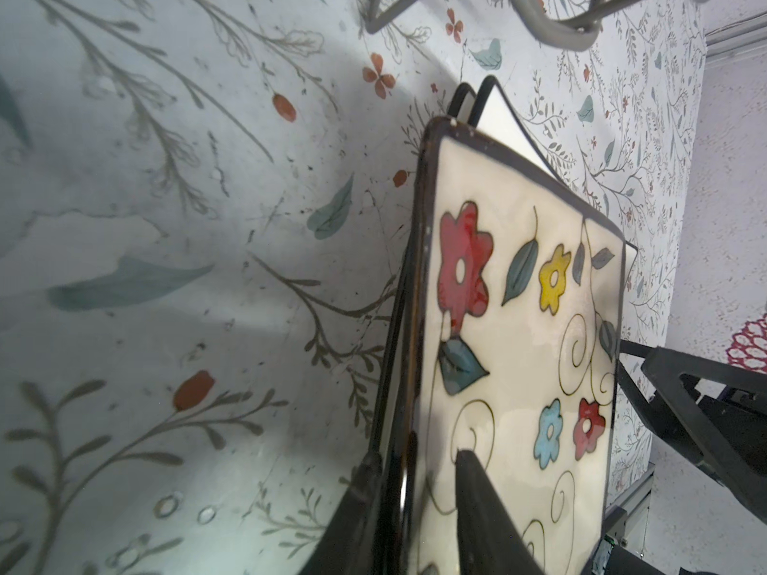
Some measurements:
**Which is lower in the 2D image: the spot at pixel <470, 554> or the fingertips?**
the spot at pixel <470, 554>

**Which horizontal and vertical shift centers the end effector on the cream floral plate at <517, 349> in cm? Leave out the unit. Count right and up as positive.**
+4.2, +0.2

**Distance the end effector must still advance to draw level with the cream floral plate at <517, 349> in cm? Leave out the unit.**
5.1

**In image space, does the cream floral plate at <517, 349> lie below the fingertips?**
no

